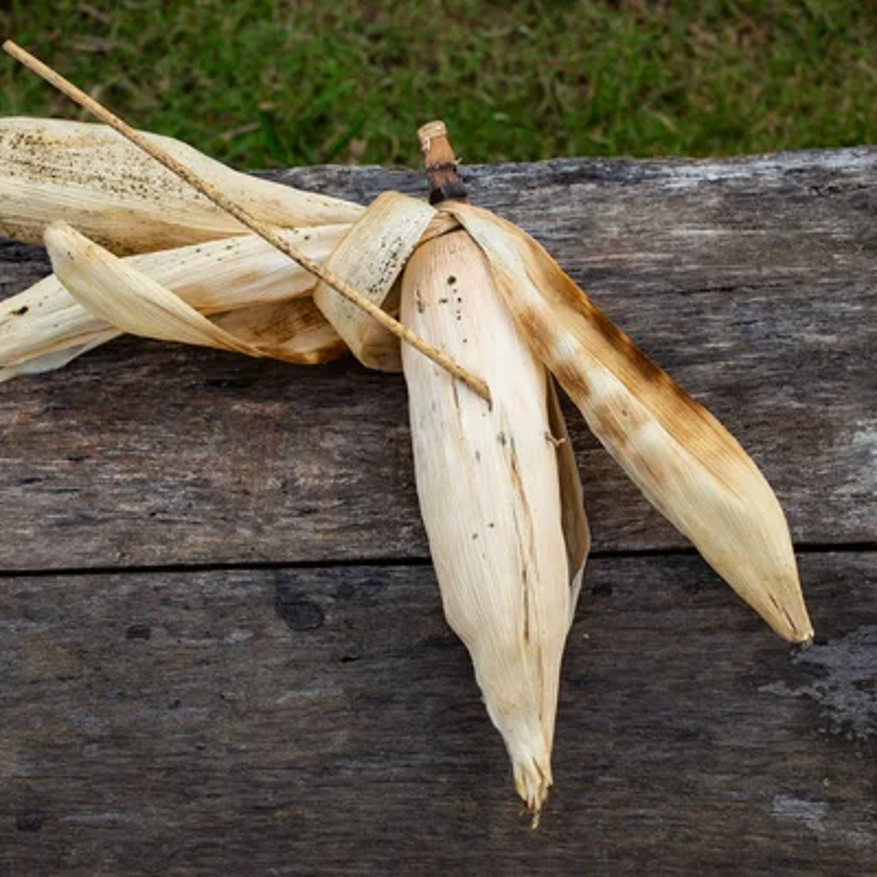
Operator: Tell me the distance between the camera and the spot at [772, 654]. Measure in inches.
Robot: Approx. 26.7 inches.
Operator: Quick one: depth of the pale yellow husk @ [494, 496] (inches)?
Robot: Approx. 24.8 inches.
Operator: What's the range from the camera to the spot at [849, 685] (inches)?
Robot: Approx. 26.5 inches.
